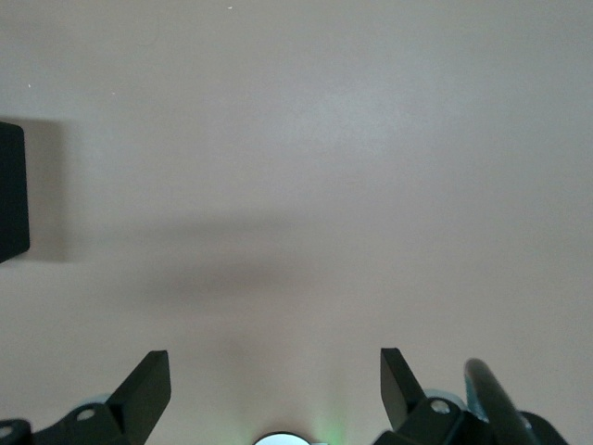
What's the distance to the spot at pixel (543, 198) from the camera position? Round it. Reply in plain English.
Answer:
The camera is separated from the spot at pixel (543, 198) by 63 cm.
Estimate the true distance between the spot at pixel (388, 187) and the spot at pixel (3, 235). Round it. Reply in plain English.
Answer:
The spot at pixel (3, 235) lies at a distance from the spot at pixel (388, 187) of about 64 cm.
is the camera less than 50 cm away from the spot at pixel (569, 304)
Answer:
Nope.
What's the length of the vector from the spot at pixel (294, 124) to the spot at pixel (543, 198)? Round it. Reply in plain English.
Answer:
The spot at pixel (294, 124) and the spot at pixel (543, 198) sit about 46 cm from each other.
